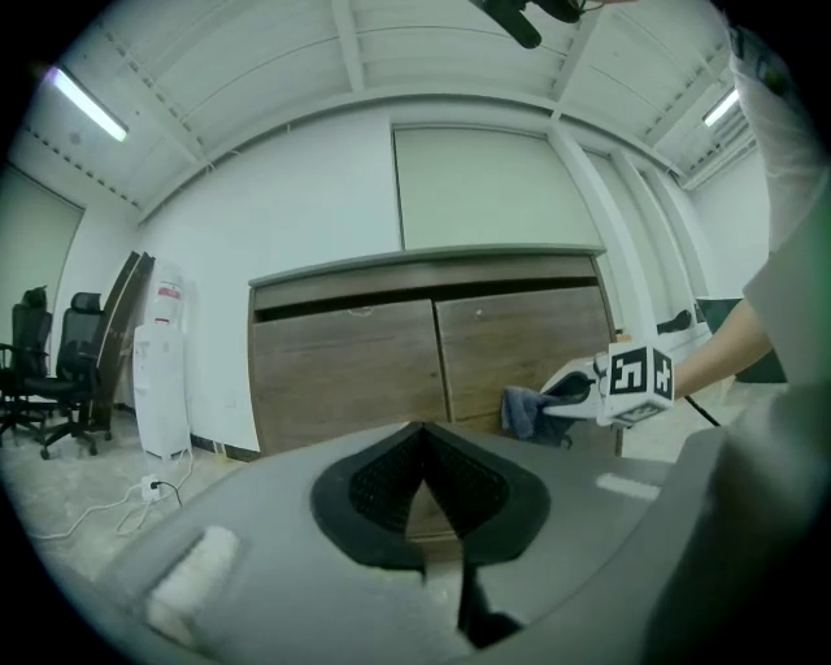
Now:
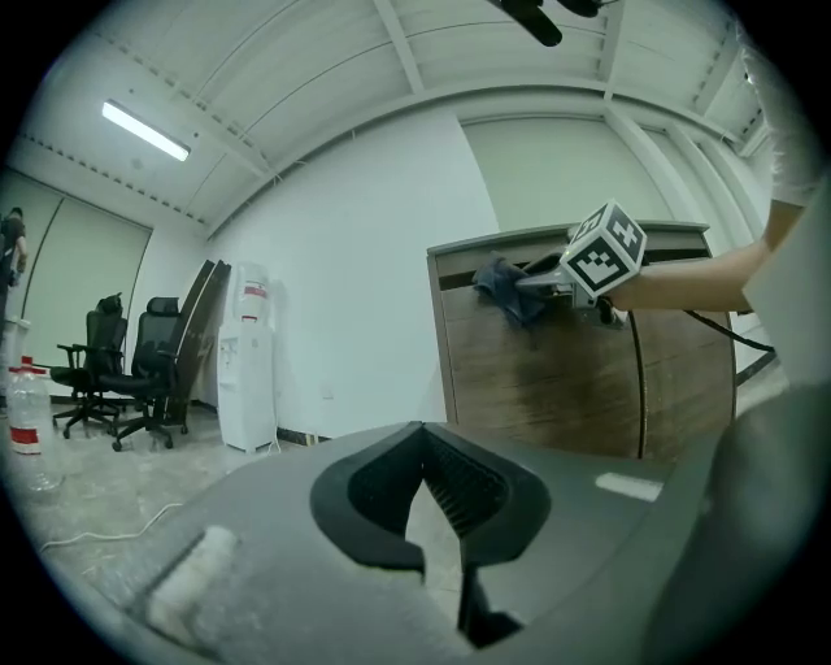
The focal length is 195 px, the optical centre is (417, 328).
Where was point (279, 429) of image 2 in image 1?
[192, 436]
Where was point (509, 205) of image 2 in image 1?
[421, 217]
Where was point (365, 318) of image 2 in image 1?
hidden
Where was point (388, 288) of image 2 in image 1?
hidden
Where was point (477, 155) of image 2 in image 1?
[403, 163]
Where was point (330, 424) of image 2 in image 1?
[234, 431]
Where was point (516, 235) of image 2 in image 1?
[323, 270]
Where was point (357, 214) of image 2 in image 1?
[270, 217]
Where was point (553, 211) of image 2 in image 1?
[466, 226]
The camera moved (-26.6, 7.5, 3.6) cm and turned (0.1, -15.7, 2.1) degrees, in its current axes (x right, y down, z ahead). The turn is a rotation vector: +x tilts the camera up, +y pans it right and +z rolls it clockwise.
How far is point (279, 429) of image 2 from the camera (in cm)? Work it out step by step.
Same point in image 1: (192, 436)
Lens distortion: too large to triangulate
Depth by eye ≈ 113.6 cm
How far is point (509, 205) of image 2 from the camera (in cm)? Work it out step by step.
Same point in image 1: (421, 217)
Lens distortion: too large to triangulate
Depth by eye ≈ 103.4 cm
